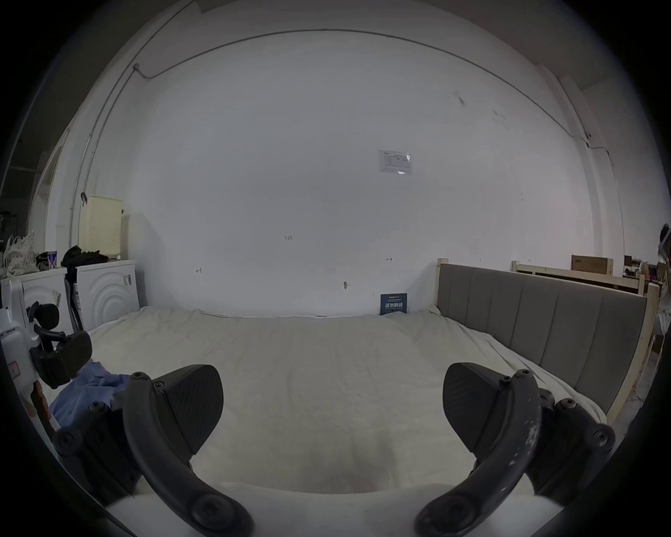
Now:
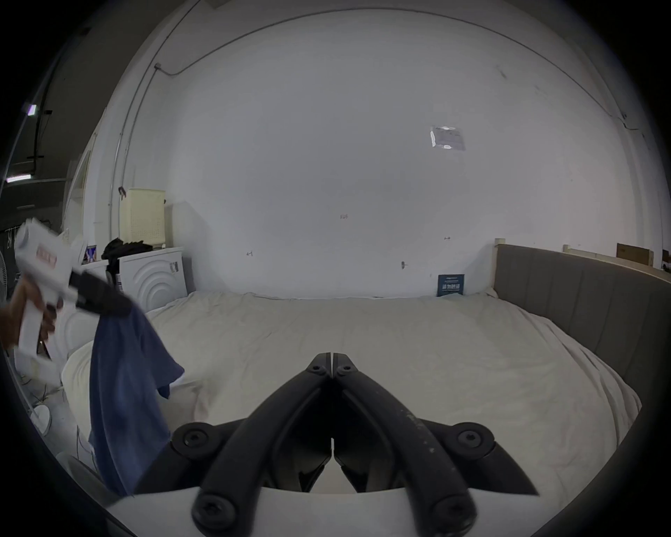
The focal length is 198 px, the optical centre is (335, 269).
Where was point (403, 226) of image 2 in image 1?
[346, 247]
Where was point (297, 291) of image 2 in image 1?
[243, 309]
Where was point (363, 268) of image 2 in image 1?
[306, 288]
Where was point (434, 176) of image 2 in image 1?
[379, 200]
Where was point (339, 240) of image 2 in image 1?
[283, 260]
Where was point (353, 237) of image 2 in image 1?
[297, 257]
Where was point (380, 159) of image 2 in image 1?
[327, 183]
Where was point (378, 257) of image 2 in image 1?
[321, 278]
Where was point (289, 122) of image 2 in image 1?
[245, 141]
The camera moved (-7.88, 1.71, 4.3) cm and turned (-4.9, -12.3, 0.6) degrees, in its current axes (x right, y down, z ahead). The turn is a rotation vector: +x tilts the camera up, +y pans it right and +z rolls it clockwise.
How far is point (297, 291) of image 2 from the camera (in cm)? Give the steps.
Match in image 1: (243, 309)
Lens distortion: too large to triangulate
Depth ≈ 123.0 cm
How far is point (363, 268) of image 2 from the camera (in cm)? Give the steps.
Match in image 1: (306, 288)
Lens distortion: small
With the camera's turn undone = (306, 288) rotated by (4.9, 12.3, -0.6) degrees = (349, 271)
Disparity in x = 349 - 363 = -14 px
Pixels from centre = 349 - 335 = 14 px
Depth = (focal length * move right - pixels from centre * move ahead) / disparity = (198 * (-7.88) - 14 * 4.3) / (-14) = (-1560.24 - 60.2) / (-14) = -1620.44 / (-14) = 115.7 cm
